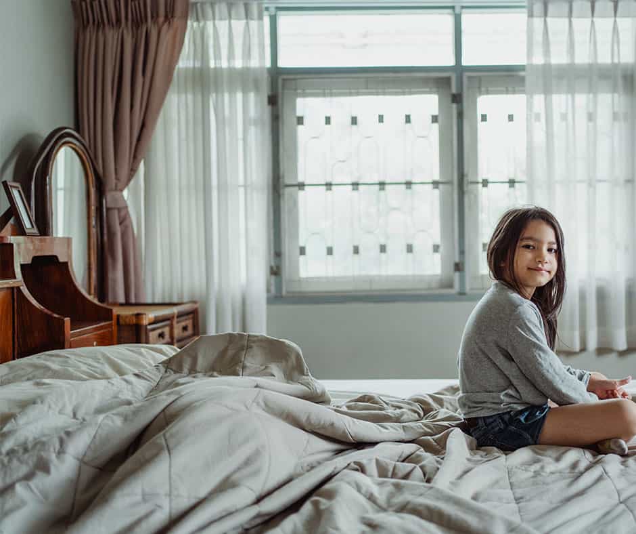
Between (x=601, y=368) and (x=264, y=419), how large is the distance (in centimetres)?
302

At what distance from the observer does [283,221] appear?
3.71 metres

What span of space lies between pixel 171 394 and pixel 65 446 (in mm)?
217

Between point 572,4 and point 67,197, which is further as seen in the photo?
point 572,4

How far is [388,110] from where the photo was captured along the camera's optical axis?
12.1 ft

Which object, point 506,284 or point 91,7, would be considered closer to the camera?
point 506,284

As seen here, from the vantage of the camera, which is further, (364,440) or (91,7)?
(91,7)

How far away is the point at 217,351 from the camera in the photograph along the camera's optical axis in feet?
5.18

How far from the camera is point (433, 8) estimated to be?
12.0 feet

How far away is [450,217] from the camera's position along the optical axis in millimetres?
3721

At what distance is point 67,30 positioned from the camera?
11.2 feet

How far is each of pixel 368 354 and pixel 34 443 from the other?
9.13ft

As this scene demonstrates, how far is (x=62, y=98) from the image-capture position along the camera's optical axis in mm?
3354

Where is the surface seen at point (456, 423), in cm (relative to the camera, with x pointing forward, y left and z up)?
(161, -34, -38)

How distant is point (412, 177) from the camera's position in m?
3.69

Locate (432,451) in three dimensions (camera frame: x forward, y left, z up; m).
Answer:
(1.39, -0.24, -0.39)

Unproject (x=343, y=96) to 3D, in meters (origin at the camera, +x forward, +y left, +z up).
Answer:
(3.69, -0.14, 0.95)

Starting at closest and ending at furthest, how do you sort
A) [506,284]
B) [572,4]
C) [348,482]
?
[348,482] → [506,284] → [572,4]

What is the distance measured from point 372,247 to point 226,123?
1043 millimetres

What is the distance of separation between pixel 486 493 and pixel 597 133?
295 cm

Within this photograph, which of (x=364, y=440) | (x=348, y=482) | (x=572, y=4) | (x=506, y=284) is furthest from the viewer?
(x=572, y=4)

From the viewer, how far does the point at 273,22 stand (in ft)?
12.0

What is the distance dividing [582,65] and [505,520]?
3.24 m
